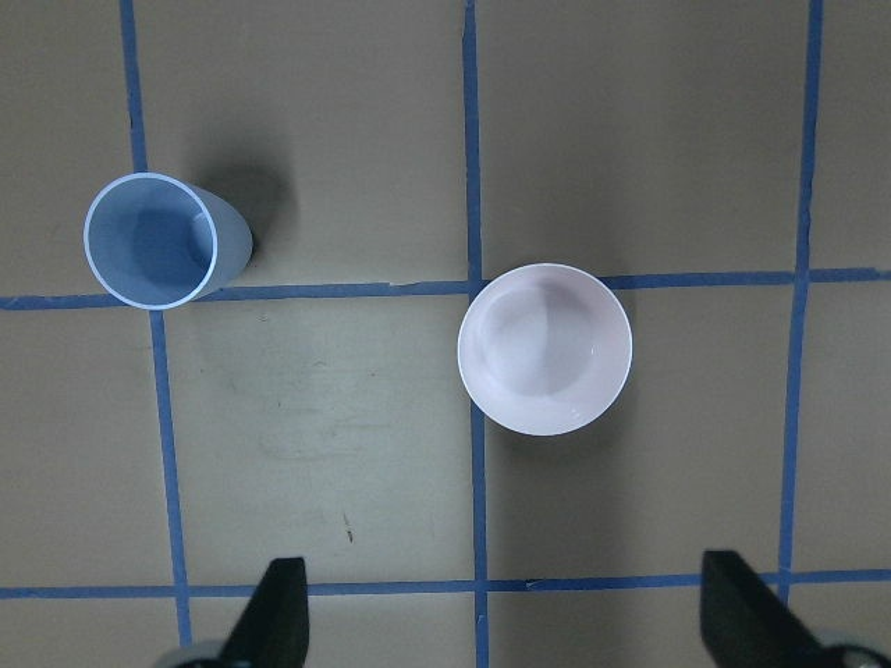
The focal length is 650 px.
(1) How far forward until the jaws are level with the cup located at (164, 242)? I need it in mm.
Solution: The cup located at (164, 242) is 303 mm ahead.
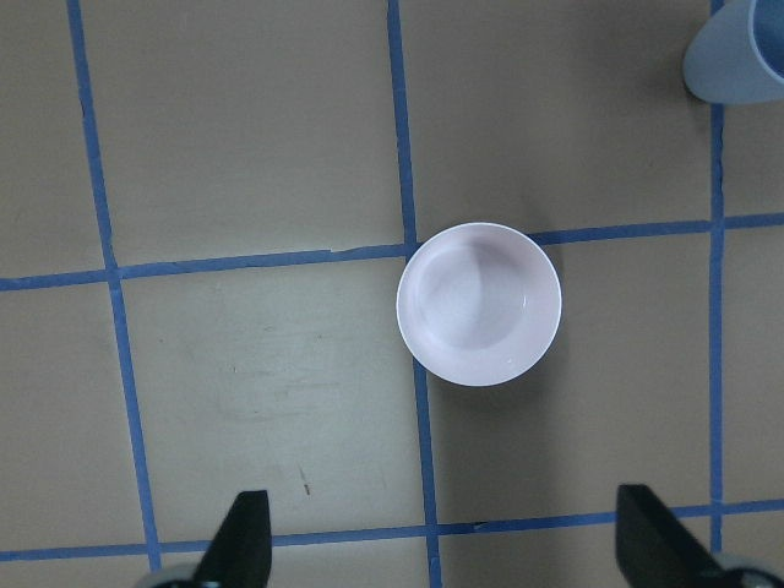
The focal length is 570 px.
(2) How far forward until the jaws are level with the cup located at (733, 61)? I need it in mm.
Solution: The cup located at (733, 61) is 221 mm ahead.
